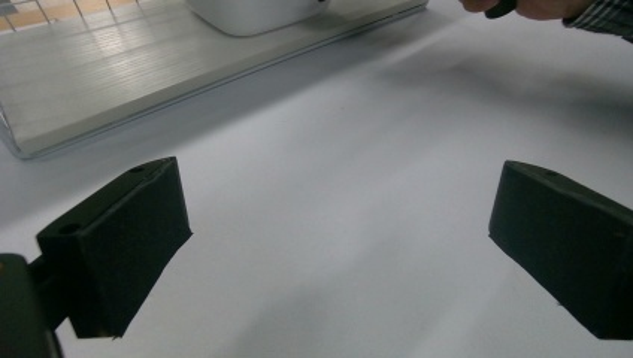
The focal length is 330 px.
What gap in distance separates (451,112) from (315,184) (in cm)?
12.7

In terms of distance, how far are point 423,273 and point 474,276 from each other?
2.5cm

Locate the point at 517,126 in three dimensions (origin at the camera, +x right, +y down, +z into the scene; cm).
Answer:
(14.7, -3.9, 23.7)

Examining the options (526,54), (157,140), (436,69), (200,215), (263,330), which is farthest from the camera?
(526,54)

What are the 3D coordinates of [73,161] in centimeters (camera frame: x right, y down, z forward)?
(-14.6, -1.1, 19.4)

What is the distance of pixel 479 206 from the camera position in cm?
18.6

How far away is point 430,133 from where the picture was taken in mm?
227

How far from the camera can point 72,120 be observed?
19.8 centimetres

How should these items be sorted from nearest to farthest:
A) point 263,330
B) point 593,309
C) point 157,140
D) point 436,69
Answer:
point 593,309 < point 263,330 < point 157,140 < point 436,69

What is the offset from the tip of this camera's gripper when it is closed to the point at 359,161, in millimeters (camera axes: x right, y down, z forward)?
(17, -13, 94)

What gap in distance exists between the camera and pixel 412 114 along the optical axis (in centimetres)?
24.1

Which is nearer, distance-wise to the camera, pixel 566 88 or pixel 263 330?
pixel 263 330

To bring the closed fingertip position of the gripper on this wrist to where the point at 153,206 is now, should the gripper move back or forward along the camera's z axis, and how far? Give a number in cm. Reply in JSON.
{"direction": "back", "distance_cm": 3.3}

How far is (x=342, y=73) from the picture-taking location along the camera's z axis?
273 millimetres

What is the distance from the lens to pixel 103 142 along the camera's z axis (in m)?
0.21

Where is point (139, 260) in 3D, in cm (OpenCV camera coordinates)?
(-4.0, 1.8, 7.3)

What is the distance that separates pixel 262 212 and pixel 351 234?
0.163ft

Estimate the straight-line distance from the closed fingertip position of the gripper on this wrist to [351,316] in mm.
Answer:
66

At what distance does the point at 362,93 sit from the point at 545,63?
19.0 centimetres

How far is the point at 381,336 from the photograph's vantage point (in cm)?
13.7

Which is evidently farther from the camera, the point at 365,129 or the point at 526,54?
the point at 526,54

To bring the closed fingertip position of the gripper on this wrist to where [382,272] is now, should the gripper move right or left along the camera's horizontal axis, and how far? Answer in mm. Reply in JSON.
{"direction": "right", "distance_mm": 22}

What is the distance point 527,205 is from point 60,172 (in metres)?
0.23

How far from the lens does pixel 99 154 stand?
199 mm

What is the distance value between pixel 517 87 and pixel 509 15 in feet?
0.52

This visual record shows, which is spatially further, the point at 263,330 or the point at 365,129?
the point at 365,129

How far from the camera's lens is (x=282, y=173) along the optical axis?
0.641 feet
